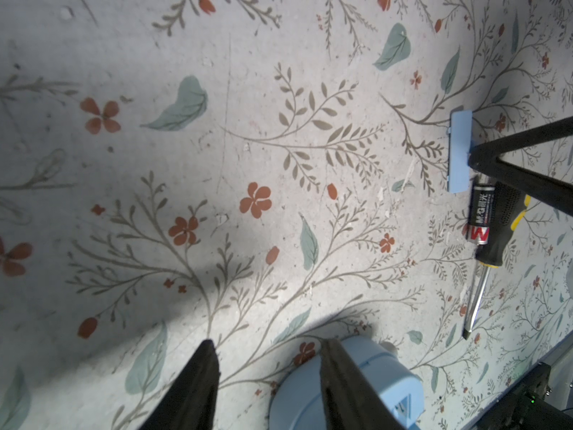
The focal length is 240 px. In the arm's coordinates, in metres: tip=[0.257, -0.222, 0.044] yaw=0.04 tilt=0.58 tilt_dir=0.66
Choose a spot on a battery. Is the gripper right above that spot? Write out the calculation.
Battery: at (482, 190)
Where the gripper would land: (239, 315)
Error right in the picture ≈ 0.206 m
Error up in the picture ≈ 0.053 m
Picture right, in the arm's axes = (cos(yaw), sin(yaw)) = (cos(0.04), sin(0.04)) = (0.999, 0.040)
Picture up, in the arm's axes = (-sin(yaw), cos(yaw)) = (-0.040, 0.999)
Move = error right × picture right + error up × picture up = 0.206 × (0.999, 0.040) + 0.053 × (-0.040, 0.999) = (0.204, 0.061) m
New position = tip + move = (0.257, -0.222) + (0.204, 0.061) = (0.461, -0.161) m
Distance to move = √(0.204² + 0.061²) = 0.213 m
Lined up (within 0.02 m)? 0.213 ≥ 0.02, so no
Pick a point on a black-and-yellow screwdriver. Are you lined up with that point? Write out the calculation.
Black-and-yellow screwdriver: at (511, 200)
Where the gripper would land: (239, 315)
Error right in the picture ≈ 0.231 m
Error up in the picture ≈ 0.045 m
Picture right, in the arm's axes = (cos(yaw), sin(yaw)) = (cos(0.04), sin(0.04)) = (0.999, 0.040)
Picture up, in the arm's axes = (-sin(yaw), cos(yaw)) = (-0.040, 0.999)
Move = error right × picture right + error up × picture up = 0.231 × (0.999, 0.040) + 0.045 × (-0.040, 0.999) = (0.229, 0.054) m
New position = tip + move = (0.257, -0.222) + (0.229, 0.054) = (0.486, -0.168) m
Distance to move = √(0.229² + 0.054²) = 0.235 m
Lined up (within 0.02 m)? 0.235 ≥ 0.02, so no
